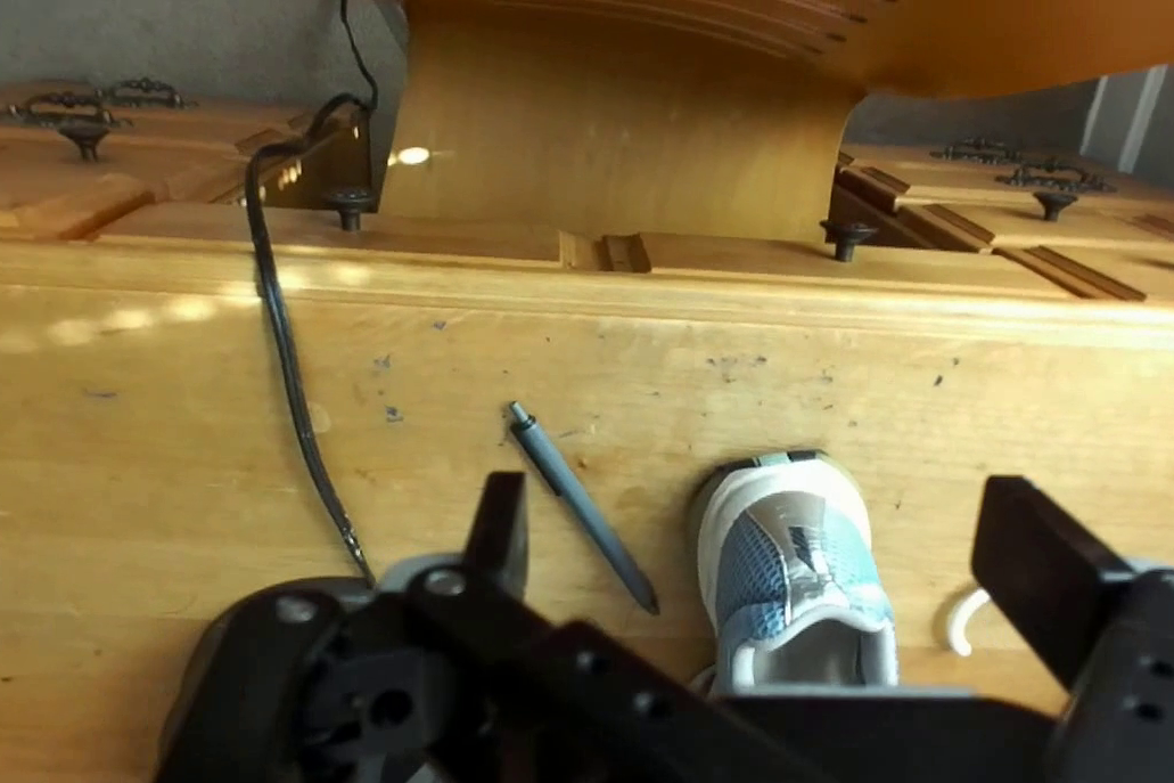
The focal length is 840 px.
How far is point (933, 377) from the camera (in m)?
0.39
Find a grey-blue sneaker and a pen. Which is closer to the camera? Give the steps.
Grey-blue sneaker: at (795, 600), depth: about 32.8 cm
Pen: at (536, 446), depth: about 38.8 cm
Depths: 32.8 < 38.8
Answer: grey-blue sneaker
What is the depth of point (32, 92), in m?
0.83
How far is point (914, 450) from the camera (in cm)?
40.8
